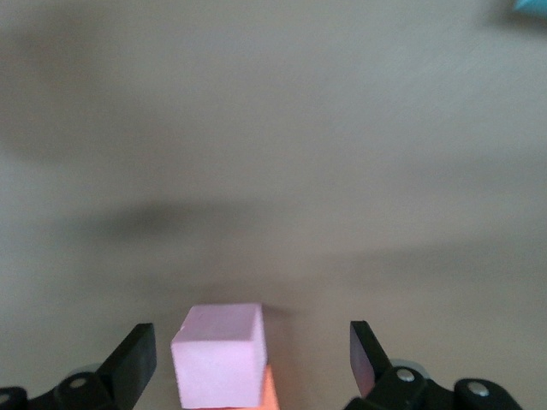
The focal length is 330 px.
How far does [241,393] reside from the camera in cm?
24.1

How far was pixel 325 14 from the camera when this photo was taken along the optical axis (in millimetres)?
251

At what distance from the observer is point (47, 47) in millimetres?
270

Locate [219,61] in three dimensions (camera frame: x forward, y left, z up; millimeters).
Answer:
(262, 43, 114)

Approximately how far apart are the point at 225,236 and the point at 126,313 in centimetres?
12.4

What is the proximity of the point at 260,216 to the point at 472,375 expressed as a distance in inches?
9.52

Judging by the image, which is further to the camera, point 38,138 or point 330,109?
point 38,138

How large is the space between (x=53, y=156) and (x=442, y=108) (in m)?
0.33

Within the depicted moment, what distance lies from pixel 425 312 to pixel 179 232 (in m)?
0.23

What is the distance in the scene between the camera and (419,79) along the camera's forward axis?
10.02 inches

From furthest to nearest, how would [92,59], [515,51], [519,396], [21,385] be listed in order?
[21,385] → [519,396] → [92,59] → [515,51]

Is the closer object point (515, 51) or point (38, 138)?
point (515, 51)

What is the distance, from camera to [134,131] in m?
0.28

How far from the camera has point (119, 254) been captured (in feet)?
0.98

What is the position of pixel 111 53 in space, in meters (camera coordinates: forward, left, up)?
(0.267, 0.131, 0.122)

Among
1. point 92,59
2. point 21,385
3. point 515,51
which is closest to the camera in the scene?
point 515,51

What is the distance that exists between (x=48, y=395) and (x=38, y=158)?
9.79 inches

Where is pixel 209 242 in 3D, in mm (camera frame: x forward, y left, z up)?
(292, 56, -33)

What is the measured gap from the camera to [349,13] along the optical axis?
0.818 feet

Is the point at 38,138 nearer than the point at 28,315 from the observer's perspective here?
Yes

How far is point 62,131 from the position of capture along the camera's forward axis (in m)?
0.28

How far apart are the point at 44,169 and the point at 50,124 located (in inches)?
1.59

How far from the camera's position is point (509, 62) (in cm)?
24.7
